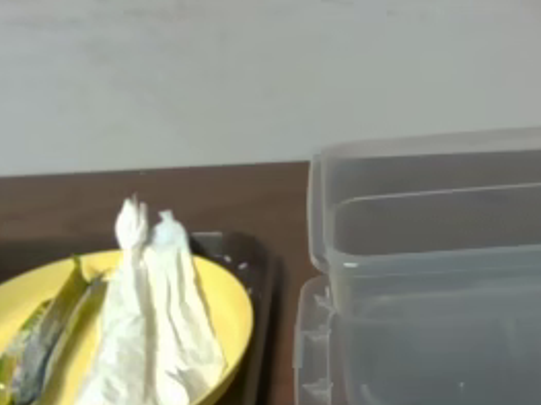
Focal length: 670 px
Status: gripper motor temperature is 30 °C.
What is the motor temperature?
The gripper motor temperature is 30 °C.

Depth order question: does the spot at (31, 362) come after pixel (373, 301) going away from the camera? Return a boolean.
True

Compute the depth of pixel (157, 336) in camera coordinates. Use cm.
37 centimeters.

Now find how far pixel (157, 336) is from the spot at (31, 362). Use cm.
7 centimeters.

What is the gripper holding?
Nothing visible

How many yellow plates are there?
There is one yellow plate.

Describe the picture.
A yellow plate holding crumpled white material and a greenish wrapper-like item sits on a dark tray beside a clear plastic container on a brown surface, with a pale wall behind.

